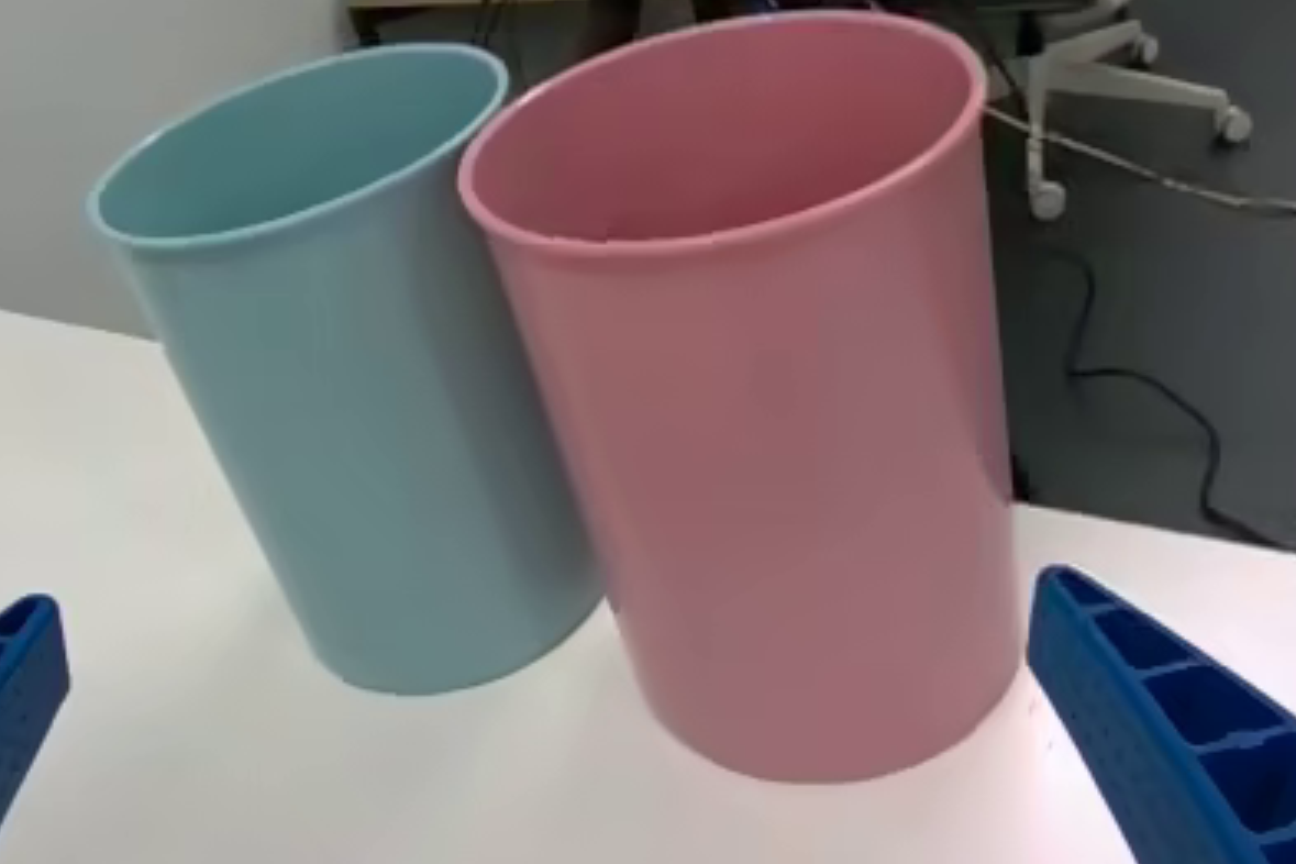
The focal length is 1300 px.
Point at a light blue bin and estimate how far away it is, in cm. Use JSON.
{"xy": [321, 285], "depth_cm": 42.8}
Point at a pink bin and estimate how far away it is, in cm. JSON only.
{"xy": [766, 334], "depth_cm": 34.6}
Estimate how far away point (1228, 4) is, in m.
2.822
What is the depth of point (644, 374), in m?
0.363
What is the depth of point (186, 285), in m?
0.434
